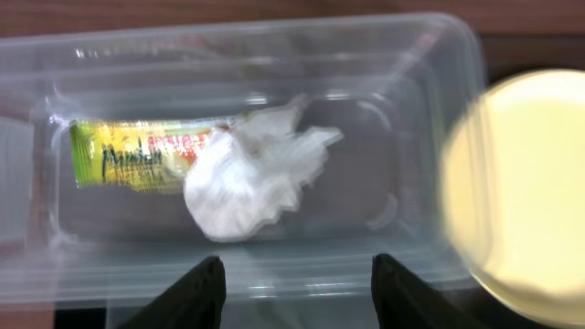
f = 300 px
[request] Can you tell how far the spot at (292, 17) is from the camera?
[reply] ~25.5 cm
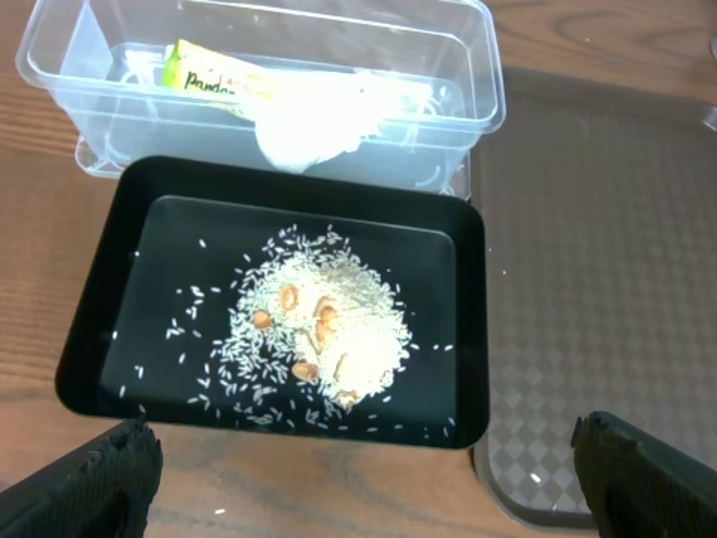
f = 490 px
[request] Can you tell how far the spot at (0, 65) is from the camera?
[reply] ~41.8 cm
